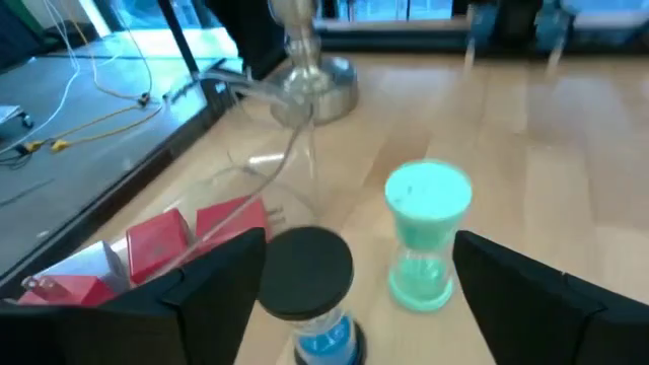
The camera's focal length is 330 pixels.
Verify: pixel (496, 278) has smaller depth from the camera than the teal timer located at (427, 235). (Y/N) Y
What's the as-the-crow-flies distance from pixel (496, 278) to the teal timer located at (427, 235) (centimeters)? 8.8 centimetres
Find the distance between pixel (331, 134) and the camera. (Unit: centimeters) 39.8 centimetres
